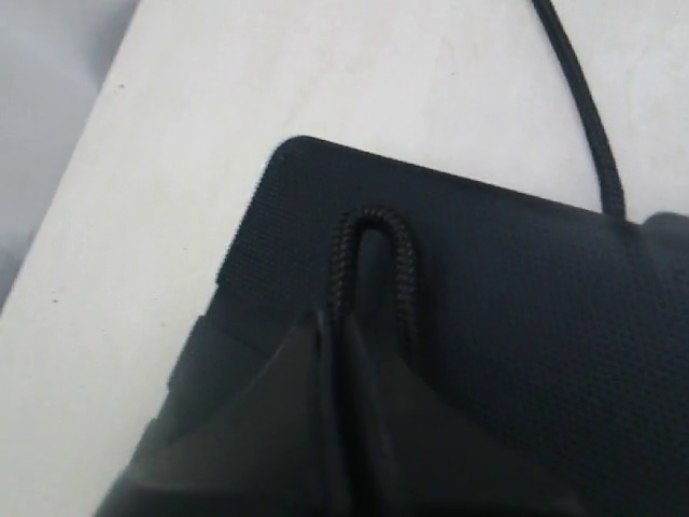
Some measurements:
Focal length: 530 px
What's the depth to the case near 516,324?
about 13.4 centimeters
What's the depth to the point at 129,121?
about 33.4 centimeters
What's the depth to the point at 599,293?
about 12.7 centimeters
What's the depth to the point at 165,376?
about 25.8 centimeters
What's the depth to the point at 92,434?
about 26.8 centimeters
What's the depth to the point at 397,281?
about 14.4 centimeters
